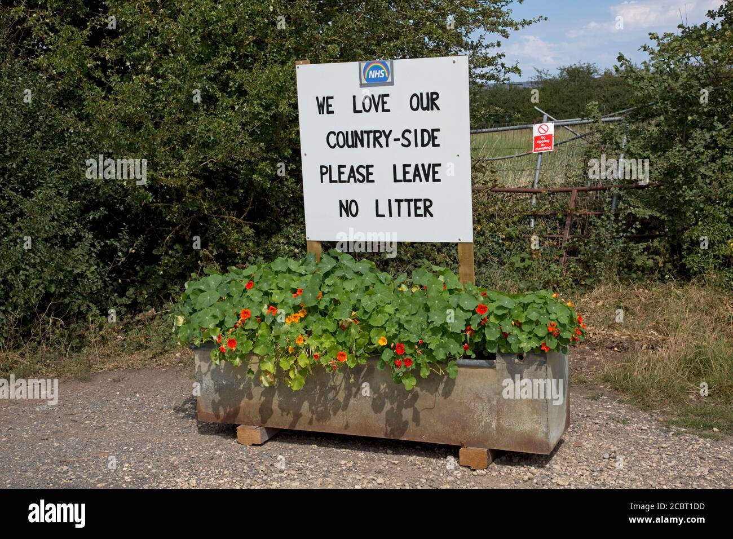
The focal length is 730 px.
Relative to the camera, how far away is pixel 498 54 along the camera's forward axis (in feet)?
35.1

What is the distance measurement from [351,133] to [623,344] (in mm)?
3164

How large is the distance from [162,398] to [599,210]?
515 cm

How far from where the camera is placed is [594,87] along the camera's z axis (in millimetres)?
25859

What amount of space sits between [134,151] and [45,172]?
0.81 m

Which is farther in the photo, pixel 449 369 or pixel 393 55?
pixel 393 55

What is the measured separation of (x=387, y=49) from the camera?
8.17 metres

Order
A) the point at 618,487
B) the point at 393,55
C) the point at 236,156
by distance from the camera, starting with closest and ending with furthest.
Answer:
1. the point at 618,487
2. the point at 236,156
3. the point at 393,55

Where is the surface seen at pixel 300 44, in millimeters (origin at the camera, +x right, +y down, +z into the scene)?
(-700, -2379, 7680)

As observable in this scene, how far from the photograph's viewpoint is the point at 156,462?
4.29 metres

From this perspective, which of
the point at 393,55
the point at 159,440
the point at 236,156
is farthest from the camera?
the point at 393,55

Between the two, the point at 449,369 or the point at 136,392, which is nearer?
the point at 449,369

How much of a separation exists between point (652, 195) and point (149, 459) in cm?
574

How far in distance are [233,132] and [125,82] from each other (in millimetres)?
1227

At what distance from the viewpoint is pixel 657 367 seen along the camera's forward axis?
17.7 feet

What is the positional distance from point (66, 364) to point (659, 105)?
6.34m

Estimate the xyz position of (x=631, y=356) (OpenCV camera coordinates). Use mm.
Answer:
(2120, 692, 5812)

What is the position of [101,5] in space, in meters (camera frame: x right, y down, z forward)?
(-2.98, -2.96, 8.16)

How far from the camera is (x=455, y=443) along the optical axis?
4078 millimetres

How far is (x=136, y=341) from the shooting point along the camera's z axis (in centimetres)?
713

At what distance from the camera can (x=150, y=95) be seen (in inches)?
282

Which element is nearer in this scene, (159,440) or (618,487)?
(618,487)

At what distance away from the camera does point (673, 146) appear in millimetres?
7410
